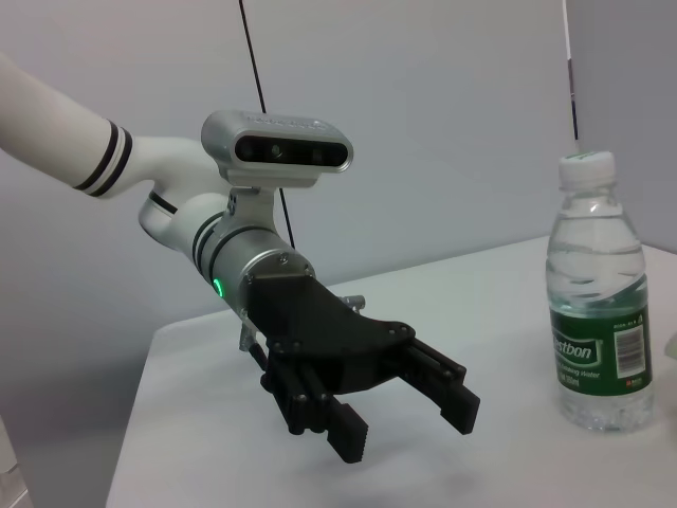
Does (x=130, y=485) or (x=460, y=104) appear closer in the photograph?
(x=130, y=485)

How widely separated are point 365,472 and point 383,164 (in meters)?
0.484

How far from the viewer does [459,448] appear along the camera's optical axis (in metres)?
0.434

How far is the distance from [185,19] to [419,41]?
0.280 m

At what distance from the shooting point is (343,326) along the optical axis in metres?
0.347

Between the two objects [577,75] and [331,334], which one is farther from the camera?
[577,75]

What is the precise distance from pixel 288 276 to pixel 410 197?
0.473m

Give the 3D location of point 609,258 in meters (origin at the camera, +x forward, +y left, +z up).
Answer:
(0.389, -0.159, -0.002)

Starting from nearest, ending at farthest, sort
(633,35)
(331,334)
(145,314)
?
1. (331,334)
2. (633,35)
3. (145,314)

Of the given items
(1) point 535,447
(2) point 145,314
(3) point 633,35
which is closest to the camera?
(1) point 535,447

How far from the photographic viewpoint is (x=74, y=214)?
0.766 m

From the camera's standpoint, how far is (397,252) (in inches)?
34.09

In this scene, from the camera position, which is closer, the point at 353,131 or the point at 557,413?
the point at 557,413

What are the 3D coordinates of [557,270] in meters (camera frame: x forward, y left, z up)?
(0.409, -0.135, -0.009)

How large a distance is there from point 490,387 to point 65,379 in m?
0.566

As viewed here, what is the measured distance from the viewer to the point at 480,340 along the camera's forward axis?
23.54 inches

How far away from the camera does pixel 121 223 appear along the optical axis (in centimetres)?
77.9

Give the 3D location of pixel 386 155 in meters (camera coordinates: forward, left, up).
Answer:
(0.828, -0.053, 0.130)

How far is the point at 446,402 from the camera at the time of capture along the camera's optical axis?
329 mm

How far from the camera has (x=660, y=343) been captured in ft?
1.739

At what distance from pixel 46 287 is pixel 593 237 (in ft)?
2.127

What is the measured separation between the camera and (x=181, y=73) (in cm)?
75.9

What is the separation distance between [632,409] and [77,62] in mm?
667
